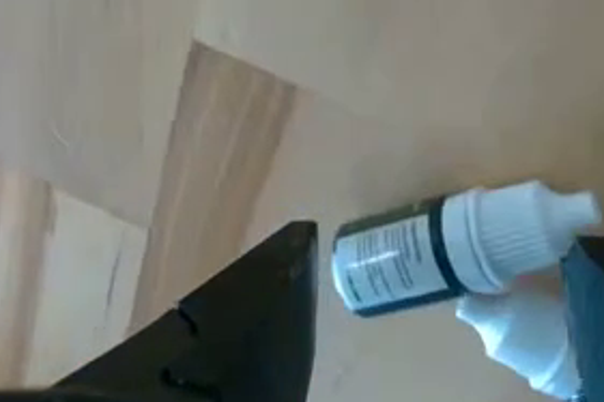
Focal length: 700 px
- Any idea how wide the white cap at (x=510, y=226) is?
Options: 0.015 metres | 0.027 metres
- 0.015 metres
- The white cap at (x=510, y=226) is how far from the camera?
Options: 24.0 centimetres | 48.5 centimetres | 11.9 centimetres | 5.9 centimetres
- 11.9 centimetres
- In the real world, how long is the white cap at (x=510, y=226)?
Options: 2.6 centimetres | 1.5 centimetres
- 2.6 centimetres
